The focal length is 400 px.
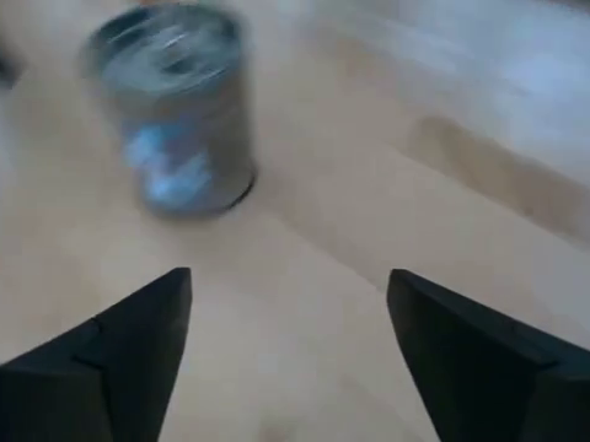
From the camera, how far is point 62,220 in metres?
0.224

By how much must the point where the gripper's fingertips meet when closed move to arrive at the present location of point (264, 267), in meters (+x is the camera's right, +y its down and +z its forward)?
(-0.017, 0.007, 0.106)

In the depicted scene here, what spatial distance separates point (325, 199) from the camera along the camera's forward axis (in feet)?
0.808

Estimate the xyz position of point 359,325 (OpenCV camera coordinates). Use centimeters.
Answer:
(3.1, 5.2, 20.1)

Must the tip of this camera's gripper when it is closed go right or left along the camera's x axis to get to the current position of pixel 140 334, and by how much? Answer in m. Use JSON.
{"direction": "left", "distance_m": 0.027}

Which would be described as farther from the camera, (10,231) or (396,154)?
(396,154)

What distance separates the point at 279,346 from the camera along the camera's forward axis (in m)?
0.192

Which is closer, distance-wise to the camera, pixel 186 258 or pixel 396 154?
pixel 186 258

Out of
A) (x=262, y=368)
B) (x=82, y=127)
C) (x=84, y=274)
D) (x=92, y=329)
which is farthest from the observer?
(x=82, y=127)

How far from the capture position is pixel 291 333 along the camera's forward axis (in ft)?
0.643

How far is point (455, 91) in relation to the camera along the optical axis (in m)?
0.316

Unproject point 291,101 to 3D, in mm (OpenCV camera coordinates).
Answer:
(-3, -90, 298)

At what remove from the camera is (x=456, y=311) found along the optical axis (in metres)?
0.082

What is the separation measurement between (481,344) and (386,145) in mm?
219

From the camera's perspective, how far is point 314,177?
0.256 meters

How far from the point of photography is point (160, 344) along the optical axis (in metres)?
0.079

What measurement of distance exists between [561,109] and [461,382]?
30.4 cm

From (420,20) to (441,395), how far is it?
376 millimetres

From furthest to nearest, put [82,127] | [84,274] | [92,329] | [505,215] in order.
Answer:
[82,127] → [505,215] → [84,274] → [92,329]

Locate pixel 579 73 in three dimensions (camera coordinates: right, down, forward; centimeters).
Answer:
(22.6, -11.8, 33.8)

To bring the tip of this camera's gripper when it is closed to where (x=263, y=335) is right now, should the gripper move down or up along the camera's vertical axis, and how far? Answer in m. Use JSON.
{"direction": "down", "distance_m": 0.038}

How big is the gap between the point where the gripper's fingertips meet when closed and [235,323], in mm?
98

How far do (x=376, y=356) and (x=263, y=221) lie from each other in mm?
95

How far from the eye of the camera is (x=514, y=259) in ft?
0.756

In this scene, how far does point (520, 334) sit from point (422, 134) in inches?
9.14

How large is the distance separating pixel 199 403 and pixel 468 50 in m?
0.343
